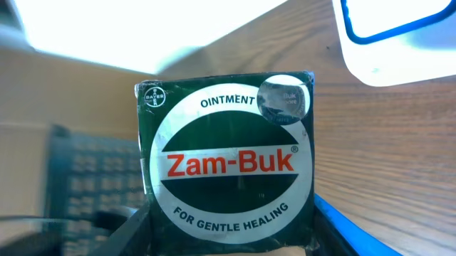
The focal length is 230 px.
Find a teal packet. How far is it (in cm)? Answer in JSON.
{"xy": [226, 124], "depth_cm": 7.4}
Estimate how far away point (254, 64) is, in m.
0.395
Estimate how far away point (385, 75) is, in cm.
20.7
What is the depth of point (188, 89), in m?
0.074
